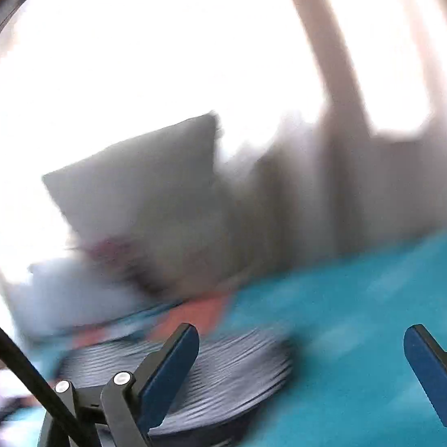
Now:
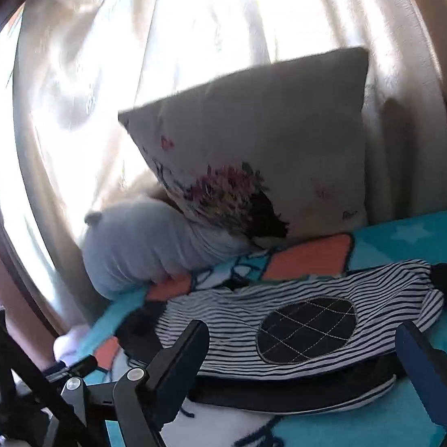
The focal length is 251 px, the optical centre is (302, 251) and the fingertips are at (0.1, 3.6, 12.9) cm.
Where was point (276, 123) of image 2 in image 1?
[143, 193]
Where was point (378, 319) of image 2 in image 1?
[223, 386]
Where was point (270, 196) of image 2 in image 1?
[150, 259]
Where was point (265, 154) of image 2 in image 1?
[139, 222]
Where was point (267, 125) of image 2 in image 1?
[137, 195]
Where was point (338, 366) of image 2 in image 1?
[194, 425]
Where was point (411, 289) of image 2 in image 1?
[254, 358]
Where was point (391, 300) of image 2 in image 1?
[237, 368]
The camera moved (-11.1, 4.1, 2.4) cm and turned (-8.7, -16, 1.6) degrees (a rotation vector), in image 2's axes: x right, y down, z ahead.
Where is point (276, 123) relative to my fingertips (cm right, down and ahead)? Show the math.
Match in image 1: (143, 193)
Lens distortion: too large to triangulate
Estimated depth ≈ 26.2 cm
Right of the camera ≈ -3.0 cm
Down from the camera ≈ -14.9 cm
Offset = (right, down, depth) − fingertips = (-3.0, -14.9, 26.2) − (0.1, 3.6, 12.9) = (-3.1, -18.5, 13.3) cm
Would the fingertips close on that exact spot? no
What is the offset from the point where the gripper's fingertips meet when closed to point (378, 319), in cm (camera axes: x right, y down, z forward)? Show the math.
Match in image 1: (223, 386)
Lens distortion: too large to triangulate
Estimated depth ≈ 21.0 cm
Right of the camera ≈ 6.8 cm
Down from the camera ≈ 6.0 cm
Offset = (right, down, depth) − fingertips = (6.8, 6.0, 21.0) − (0.1, 3.6, 12.9) = (6.7, 2.4, 8.1) cm
Would the fingertips close on that exact spot? no
